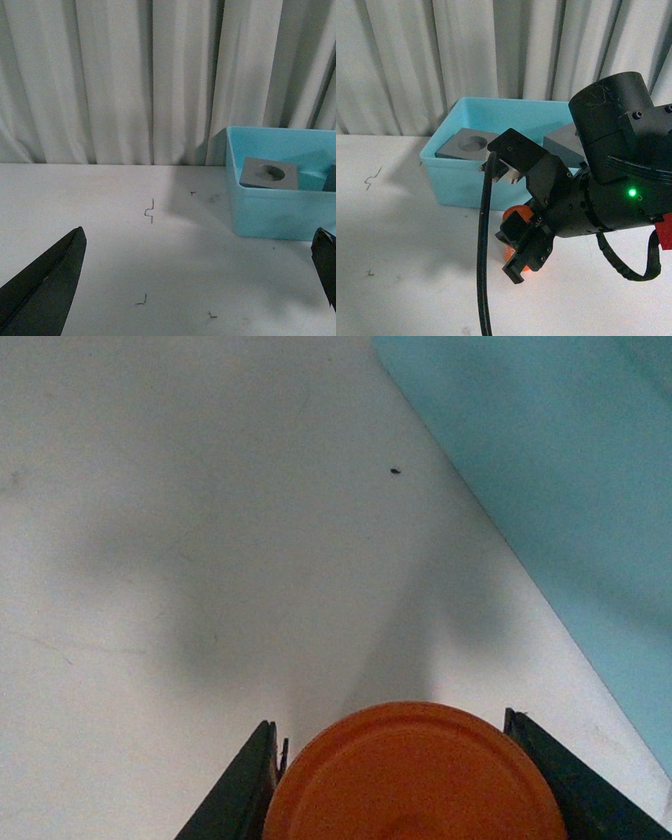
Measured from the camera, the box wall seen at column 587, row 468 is 4.8 in away.
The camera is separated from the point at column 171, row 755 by 6.1 in.
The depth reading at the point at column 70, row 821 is 5.7 in.
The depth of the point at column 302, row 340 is 8.4 in.
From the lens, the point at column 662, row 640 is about 5.1 in away.
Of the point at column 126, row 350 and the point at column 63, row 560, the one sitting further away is the point at column 126, row 350.
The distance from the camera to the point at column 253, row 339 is 8.4 in.
